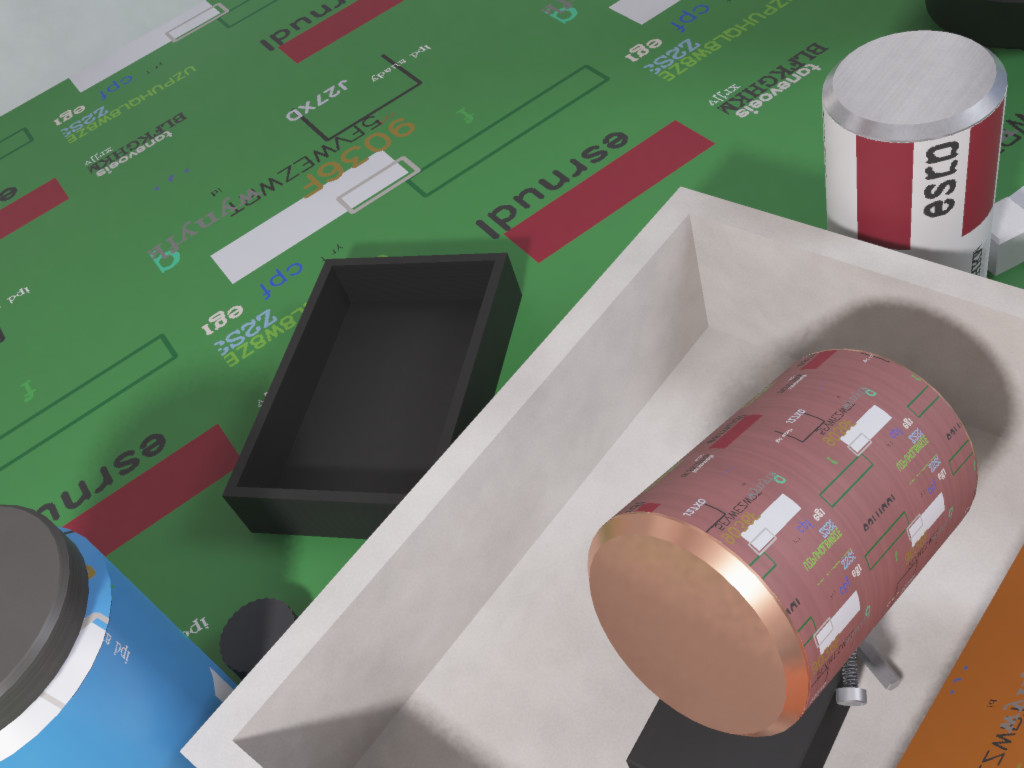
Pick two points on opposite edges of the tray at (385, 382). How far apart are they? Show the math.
Physical span ~ 15.6 cm
Edges: (318, 536), (441, 255)
Apparent span = sqrt((441 - 318)**2 + (536 - 255)**2) = 307 px
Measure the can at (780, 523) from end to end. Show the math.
Physical span ~ 12.6 cm
Edges: (647, 686), (908, 369)
Apparent span = sqrt((908 - 647)**2 + (686 - 369)**2) = 411 px
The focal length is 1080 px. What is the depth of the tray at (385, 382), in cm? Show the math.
Distance = focal length * physical span / apparent span = 1080 * 15.6 / 307 = 54.9 cm
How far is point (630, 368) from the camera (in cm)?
46.7
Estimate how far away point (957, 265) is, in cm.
43.8
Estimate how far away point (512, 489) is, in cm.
42.9
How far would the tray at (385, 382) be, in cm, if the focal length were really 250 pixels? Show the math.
Distance = focal length * physical span / apparent span = 250 * 15.6 / 307 = 12.7 cm
